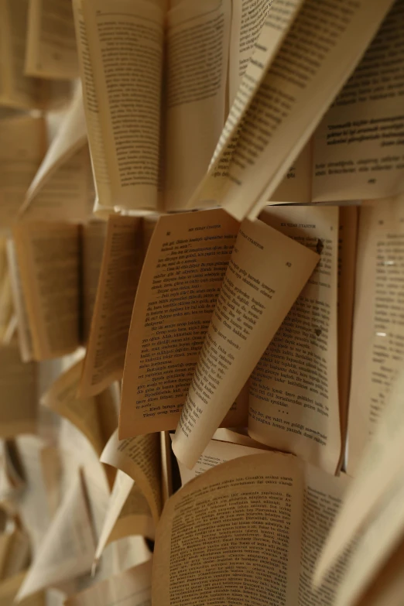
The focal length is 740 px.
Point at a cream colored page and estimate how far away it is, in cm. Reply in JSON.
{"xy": [302, 350], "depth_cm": 53.9}
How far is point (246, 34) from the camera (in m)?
0.548
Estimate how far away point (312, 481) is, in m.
0.564
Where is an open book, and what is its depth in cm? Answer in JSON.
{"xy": [235, 333], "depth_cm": 52.4}
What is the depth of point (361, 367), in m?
0.515
